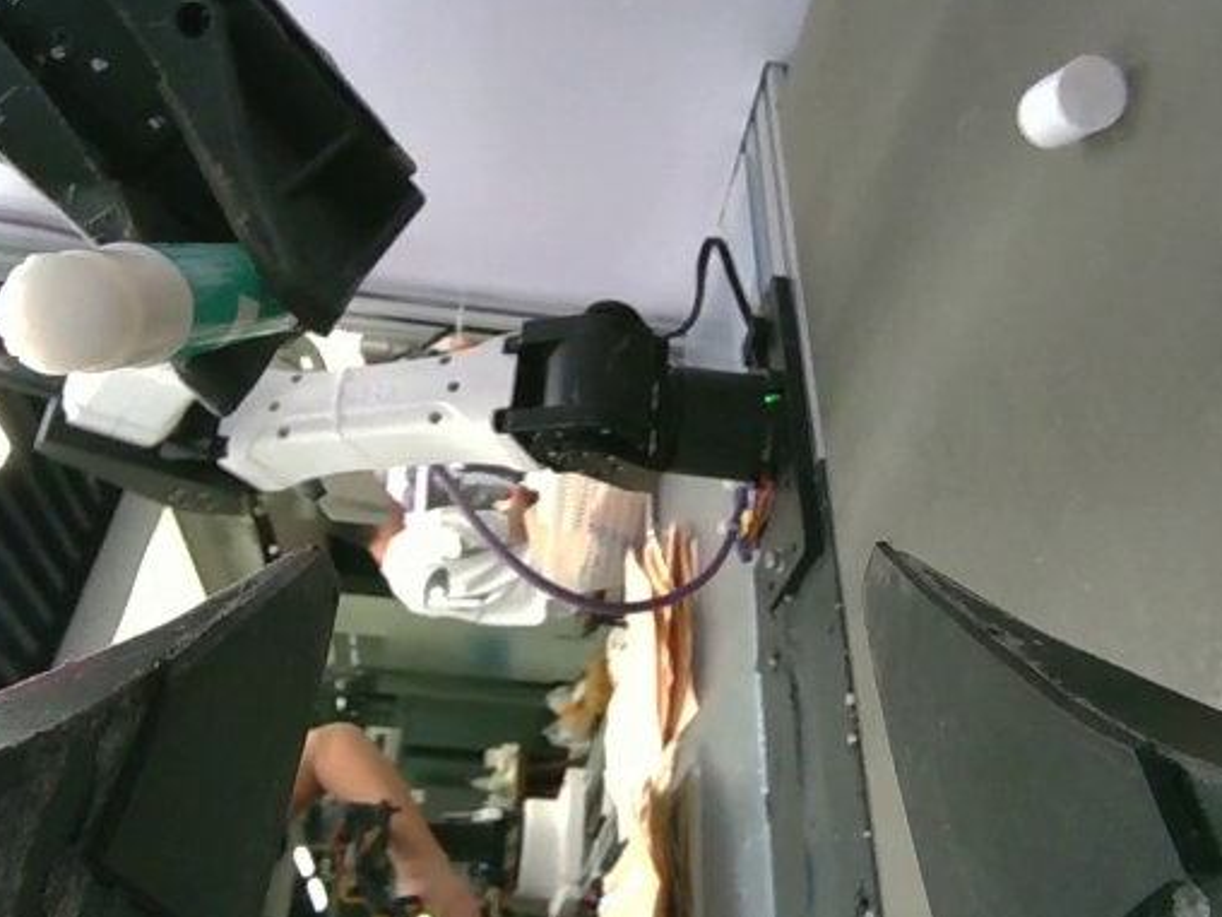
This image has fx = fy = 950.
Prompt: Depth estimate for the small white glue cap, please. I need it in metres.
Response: 0.252

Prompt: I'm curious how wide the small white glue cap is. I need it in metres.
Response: 0.019

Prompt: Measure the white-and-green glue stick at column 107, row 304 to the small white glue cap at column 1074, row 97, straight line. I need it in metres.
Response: 0.241

